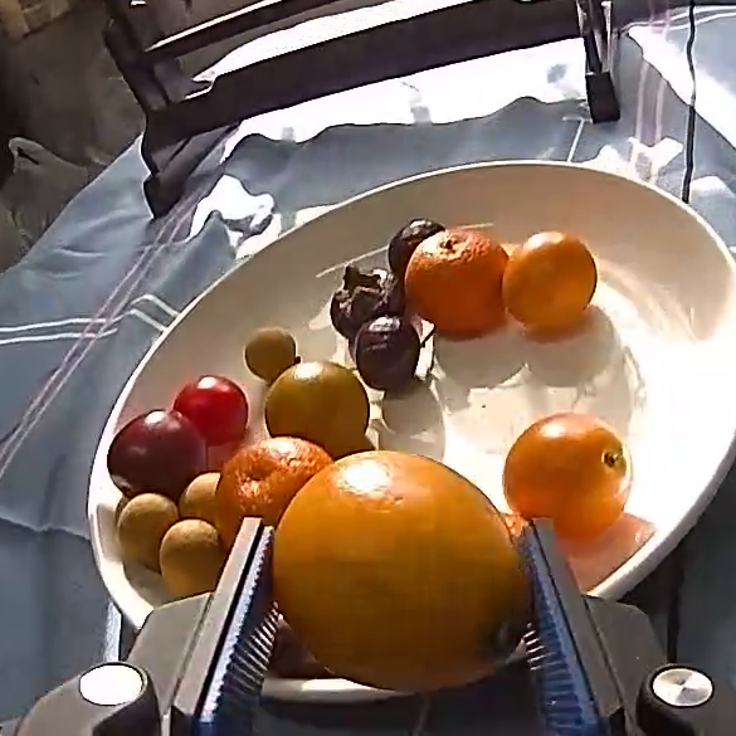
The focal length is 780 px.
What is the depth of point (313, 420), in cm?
27.2
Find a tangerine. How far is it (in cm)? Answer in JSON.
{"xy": [454, 274], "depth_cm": 30.3}
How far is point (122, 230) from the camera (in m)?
0.566
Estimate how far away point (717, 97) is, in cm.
40.5
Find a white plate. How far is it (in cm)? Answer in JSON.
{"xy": [663, 359], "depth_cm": 26.2}
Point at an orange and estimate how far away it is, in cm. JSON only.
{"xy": [398, 569], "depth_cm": 10.8}
